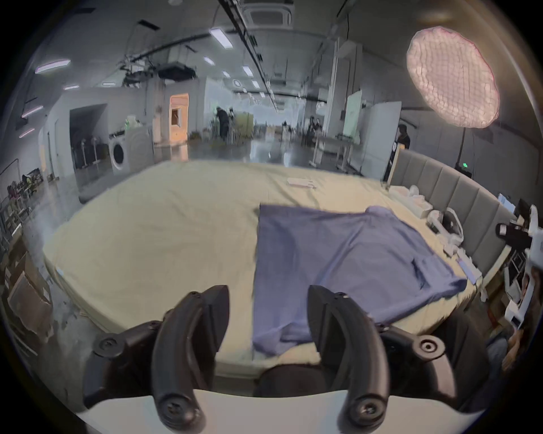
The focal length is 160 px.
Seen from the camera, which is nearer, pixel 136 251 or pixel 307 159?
pixel 136 251

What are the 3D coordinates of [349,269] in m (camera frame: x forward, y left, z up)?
(0.335, -0.180, -0.122)

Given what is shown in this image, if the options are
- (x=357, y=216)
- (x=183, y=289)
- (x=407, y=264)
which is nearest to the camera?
(x=183, y=289)

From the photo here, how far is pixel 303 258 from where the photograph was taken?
353 mm

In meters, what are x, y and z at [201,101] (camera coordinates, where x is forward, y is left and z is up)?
(5.212, 2.956, 4.909)

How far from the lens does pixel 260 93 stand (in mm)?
5546

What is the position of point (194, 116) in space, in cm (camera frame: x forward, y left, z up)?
(551.4, 330.6, 438.4)

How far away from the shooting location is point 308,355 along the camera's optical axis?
178mm

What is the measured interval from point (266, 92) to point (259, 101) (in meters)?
0.566

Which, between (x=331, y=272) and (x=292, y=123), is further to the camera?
(x=292, y=123)

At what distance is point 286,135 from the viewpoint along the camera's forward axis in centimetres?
607.0

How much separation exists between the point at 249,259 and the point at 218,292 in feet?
0.817

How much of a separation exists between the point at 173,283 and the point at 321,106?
763.5cm

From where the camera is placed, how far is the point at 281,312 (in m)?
0.238

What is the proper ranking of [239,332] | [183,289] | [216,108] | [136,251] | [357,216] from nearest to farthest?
[239,332] → [183,289] → [136,251] → [357,216] → [216,108]

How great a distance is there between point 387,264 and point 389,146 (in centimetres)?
307.0

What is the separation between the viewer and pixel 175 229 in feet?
1.239

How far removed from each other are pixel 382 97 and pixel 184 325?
313.39 inches

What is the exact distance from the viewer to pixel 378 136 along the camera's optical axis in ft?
8.740

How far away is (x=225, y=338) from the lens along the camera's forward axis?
0.623 ft

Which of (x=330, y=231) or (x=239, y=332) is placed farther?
(x=330, y=231)

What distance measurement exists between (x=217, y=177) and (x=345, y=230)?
0.598m

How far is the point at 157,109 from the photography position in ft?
15.540
